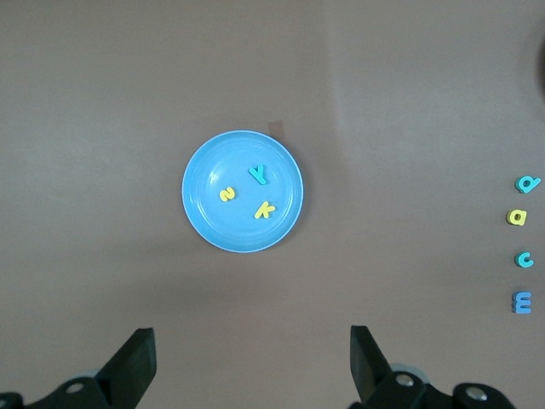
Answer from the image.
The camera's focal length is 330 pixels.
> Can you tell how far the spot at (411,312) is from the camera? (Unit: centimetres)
Around 56.2 centimetres.
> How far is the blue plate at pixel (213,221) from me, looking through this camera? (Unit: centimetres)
Roughly 55.8 centimetres from the viewpoint.
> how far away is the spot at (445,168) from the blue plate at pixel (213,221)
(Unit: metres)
~0.395 metres
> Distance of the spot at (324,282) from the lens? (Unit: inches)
I'd say 22.3 inches.
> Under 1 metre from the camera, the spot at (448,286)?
Yes
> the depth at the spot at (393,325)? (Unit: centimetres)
That's 56.6 centimetres.
